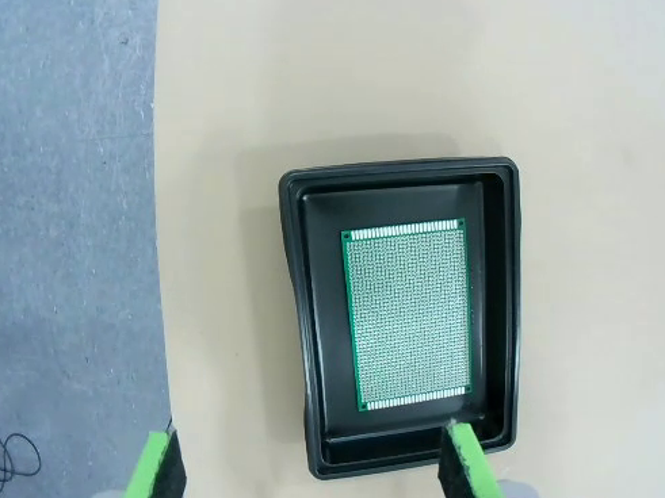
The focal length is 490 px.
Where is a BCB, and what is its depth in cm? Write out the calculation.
Position in the image: (406, 314)
Endpoints: (349, 321), (471, 309)
Size in pixels = sqrt((471 - 349)^2 + (321 - 309)^2) = 123 px
True size: about 8.1 cm
Distance = focal length * true size / size in pixels = 490 * 8.1 / 123 = 32.3 cm
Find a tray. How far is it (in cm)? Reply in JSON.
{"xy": [308, 337], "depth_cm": 27.4}
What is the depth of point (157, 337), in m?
1.185
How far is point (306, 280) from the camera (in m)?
0.271
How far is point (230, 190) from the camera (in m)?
0.285
